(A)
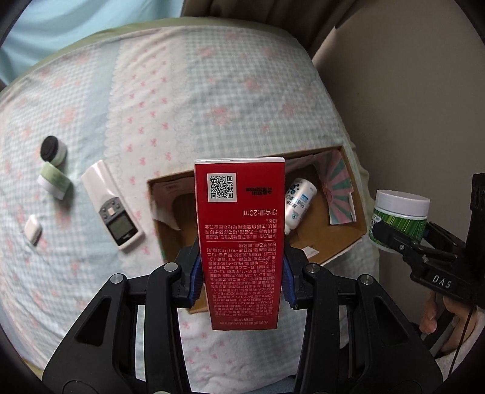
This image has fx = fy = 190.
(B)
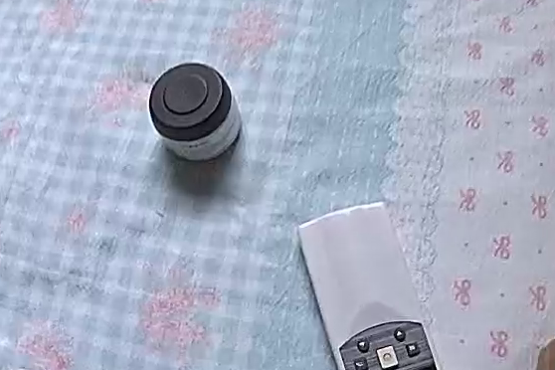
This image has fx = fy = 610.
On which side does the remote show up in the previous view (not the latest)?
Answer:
left
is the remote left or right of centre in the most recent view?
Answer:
right
